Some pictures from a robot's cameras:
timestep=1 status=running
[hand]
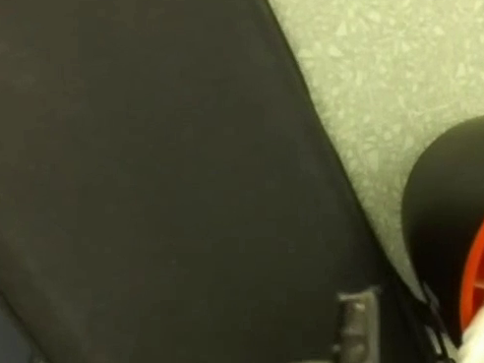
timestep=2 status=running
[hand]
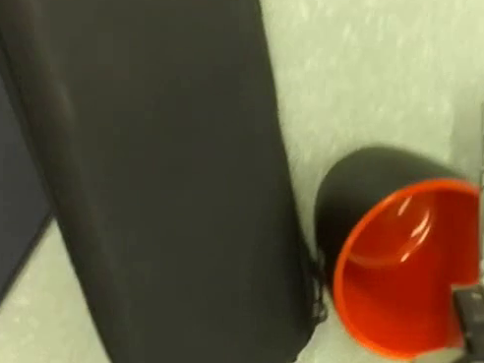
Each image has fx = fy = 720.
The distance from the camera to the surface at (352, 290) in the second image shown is 34.8 centimetres.
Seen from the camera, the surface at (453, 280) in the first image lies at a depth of 18.5 centimetres.
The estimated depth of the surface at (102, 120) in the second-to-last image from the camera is 18.5 centimetres.
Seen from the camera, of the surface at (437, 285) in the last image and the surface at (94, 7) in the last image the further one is the surface at (437, 285) in the last image.
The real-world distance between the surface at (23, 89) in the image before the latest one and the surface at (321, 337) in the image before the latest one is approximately 10.2 centimetres.
